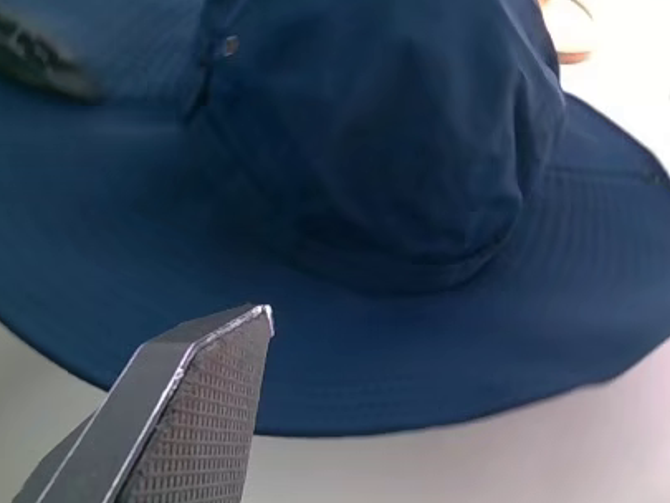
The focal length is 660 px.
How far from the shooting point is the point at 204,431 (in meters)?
0.076

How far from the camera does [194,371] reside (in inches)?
2.91

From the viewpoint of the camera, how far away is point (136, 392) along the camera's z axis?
0.070 meters

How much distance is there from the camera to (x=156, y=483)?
0.064 m

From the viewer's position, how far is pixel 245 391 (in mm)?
92

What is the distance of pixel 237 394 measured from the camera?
88 mm

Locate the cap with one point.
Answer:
(378, 108)
